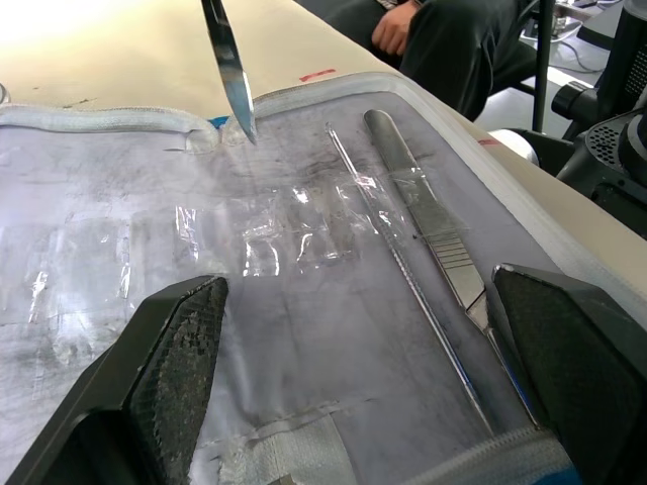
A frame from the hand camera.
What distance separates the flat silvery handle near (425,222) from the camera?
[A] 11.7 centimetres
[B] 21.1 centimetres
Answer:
A
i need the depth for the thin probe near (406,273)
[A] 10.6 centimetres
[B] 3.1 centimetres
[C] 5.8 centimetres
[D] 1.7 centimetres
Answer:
A
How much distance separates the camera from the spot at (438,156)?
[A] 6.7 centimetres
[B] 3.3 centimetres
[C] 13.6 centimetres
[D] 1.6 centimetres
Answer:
C
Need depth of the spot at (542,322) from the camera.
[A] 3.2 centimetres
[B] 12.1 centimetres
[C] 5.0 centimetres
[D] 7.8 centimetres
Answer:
D
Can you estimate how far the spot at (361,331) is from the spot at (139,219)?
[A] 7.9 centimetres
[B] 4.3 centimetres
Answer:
A
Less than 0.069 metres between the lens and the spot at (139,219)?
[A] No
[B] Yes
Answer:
A
